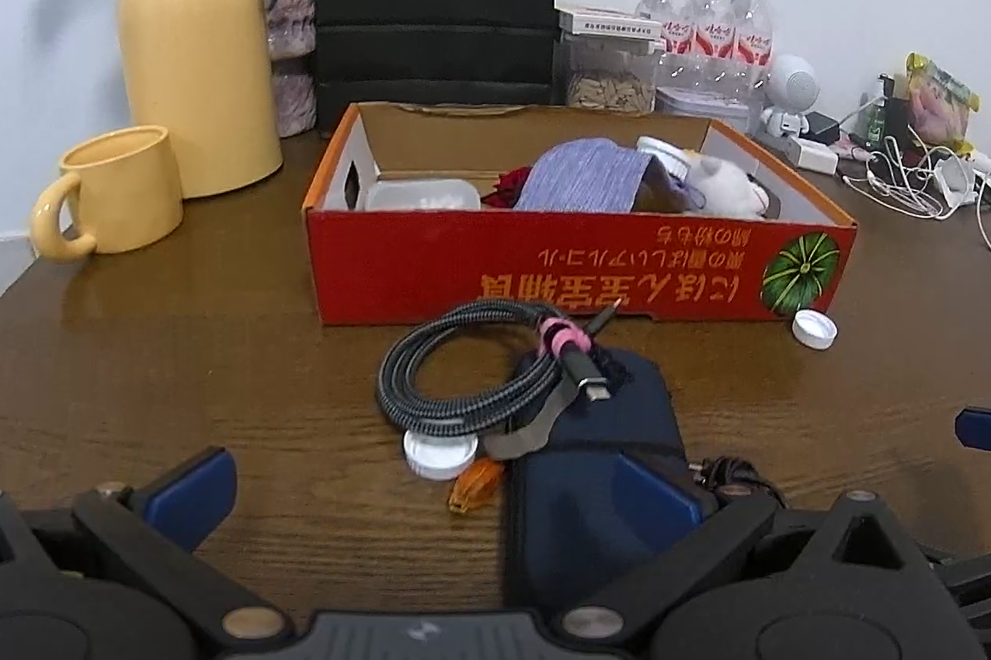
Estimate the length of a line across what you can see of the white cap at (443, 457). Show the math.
True size ≈ 2.8 cm
Opposite edges: (404, 455), (473, 459)
Apparent size = √((473 - 404)² + (459 - 455)²) = 69 px
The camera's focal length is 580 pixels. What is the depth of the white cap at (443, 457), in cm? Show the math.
Distance from the camera = focal length × true size / apparent size = 580 × 2.8 / 69 = 23.5 cm
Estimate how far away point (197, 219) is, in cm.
44.6
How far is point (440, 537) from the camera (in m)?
0.206
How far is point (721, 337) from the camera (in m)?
0.304
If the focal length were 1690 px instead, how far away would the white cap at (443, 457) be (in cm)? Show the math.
Distance from the camera = focal length × true size / apparent size = 1690 × 2.8 / 69 = 68.6 cm
